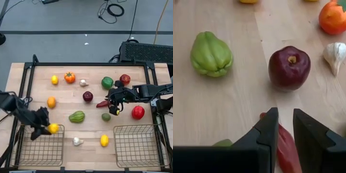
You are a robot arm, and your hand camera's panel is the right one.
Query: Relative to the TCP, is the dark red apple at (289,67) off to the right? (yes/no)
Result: Yes
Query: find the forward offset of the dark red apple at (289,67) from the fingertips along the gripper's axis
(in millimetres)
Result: About 138 mm
